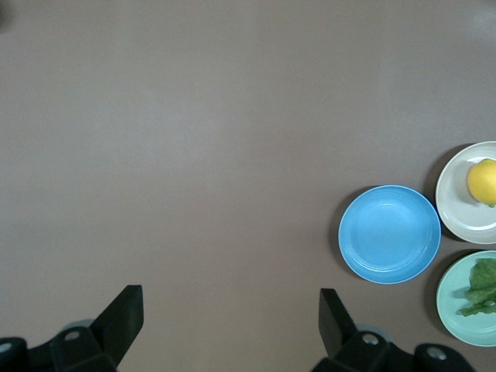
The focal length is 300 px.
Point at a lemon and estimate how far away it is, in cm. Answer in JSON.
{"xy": [483, 181], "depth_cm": 53.5}
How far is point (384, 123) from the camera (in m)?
0.58
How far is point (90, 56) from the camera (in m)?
0.60
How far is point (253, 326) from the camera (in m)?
0.63
